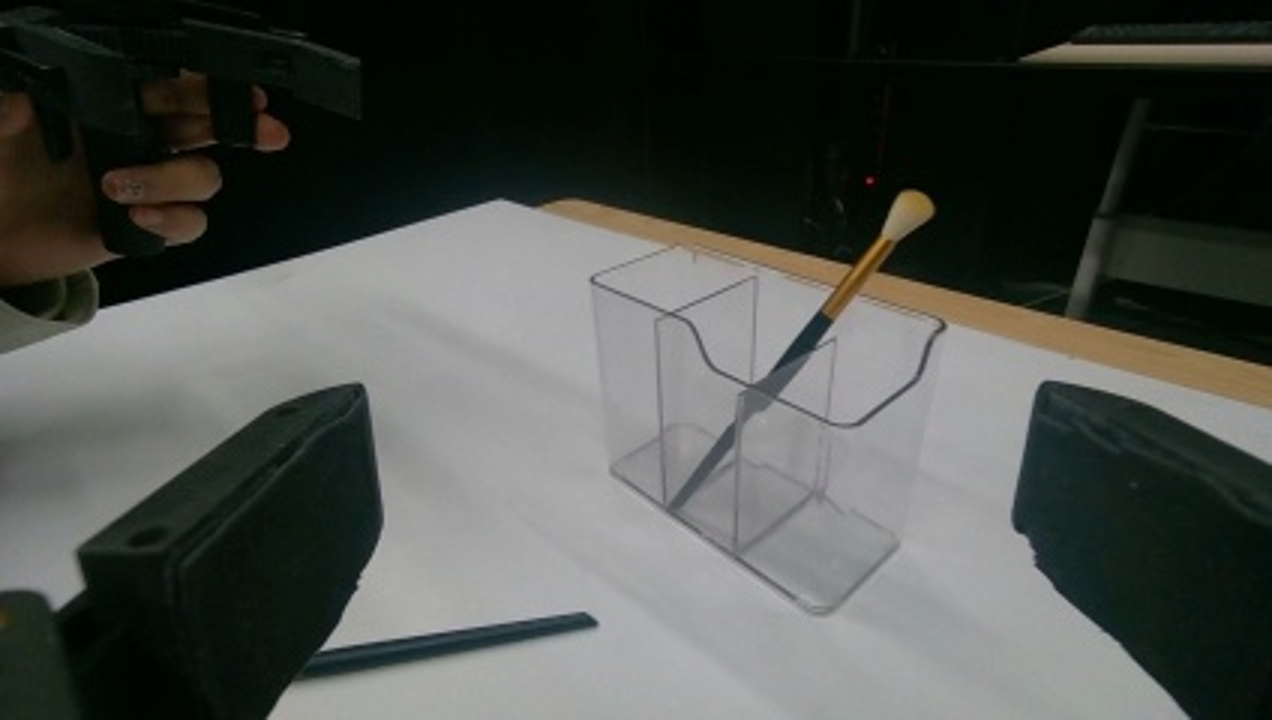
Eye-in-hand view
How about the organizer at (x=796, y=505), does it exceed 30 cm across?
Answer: No.
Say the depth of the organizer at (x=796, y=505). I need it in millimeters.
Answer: 224
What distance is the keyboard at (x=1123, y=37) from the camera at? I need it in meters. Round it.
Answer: 1.17
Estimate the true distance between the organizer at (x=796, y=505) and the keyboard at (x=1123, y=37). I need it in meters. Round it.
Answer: 1.41
